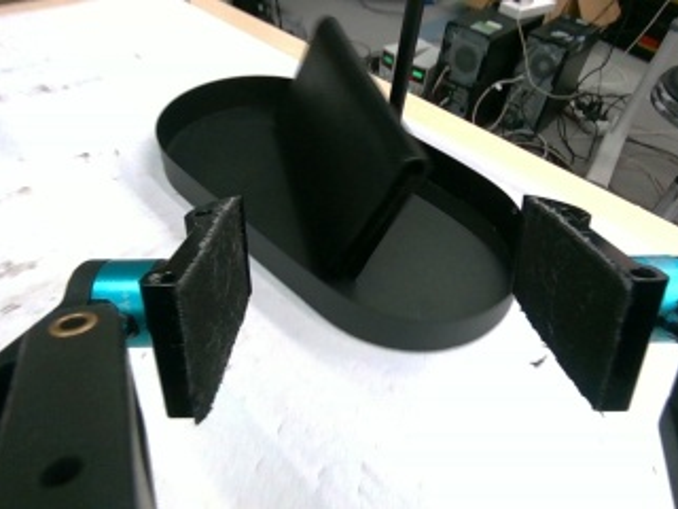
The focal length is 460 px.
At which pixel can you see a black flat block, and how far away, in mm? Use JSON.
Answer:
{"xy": [350, 160], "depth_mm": 274}

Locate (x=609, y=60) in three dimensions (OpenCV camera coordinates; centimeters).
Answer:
(131.1, -94.1, 220.0)

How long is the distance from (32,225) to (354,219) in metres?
0.210

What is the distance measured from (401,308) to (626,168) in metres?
1.645

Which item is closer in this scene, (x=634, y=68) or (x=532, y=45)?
(x=532, y=45)

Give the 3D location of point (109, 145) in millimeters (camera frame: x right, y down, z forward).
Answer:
(-182, -86, 365)

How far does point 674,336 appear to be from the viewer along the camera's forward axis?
0.247 ft

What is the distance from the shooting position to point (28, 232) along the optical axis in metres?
0.295

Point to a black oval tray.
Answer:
[215, 183]

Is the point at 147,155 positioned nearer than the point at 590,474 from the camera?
No

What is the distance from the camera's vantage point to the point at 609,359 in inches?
2.97

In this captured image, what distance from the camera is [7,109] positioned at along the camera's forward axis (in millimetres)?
389

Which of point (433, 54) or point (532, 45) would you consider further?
point (433, 54)

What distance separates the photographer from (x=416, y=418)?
228mm

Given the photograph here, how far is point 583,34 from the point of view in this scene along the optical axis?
1.505 meters

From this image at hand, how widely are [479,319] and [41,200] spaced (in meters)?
0.296

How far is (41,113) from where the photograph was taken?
1.275 feet

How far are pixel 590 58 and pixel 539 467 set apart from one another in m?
2.457

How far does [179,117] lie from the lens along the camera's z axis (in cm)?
37.1
